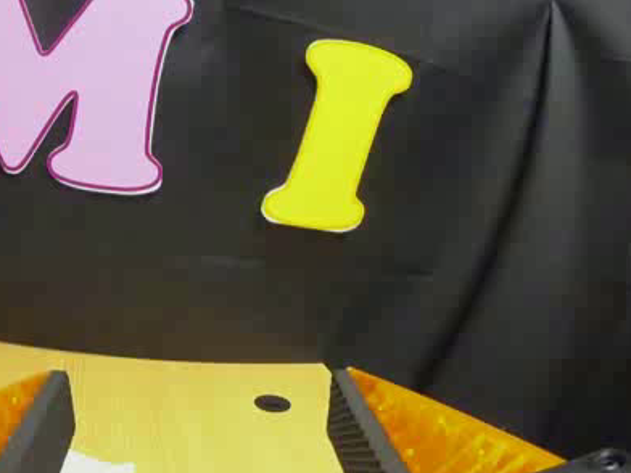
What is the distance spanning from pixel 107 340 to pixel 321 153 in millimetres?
465

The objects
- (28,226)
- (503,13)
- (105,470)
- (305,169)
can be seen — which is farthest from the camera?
(503,13)

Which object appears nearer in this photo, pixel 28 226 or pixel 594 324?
pixel 28 226

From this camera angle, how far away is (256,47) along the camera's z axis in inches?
26.30

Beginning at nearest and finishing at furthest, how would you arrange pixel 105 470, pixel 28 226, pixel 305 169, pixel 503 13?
pixel 105 470, pixel 28 226, pixel 305 169, pixel 503 13

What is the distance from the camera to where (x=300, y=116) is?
2.387 feet

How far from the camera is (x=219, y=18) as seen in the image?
24.96 inches

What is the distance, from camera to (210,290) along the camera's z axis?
30.66 inches

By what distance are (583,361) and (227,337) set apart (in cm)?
59.9

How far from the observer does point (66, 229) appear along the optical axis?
650mm

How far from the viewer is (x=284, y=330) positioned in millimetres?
867

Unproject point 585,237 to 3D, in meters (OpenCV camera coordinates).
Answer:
(0.462, 0.021, 0.797)

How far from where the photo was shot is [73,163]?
607mm

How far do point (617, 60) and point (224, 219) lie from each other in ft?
2.532

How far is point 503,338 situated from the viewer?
2.773 feet

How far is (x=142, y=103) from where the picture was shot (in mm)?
622

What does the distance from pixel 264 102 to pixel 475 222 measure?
44.8cm

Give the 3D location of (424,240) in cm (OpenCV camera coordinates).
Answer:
(19.1, 1.2, 89.4)

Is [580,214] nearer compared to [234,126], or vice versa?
[234,126]

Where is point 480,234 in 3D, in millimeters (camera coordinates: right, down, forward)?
(296, 4, 893)

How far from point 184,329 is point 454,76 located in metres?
0.647

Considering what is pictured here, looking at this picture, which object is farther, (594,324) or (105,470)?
(594,324)

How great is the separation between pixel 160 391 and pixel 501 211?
65.5 cm
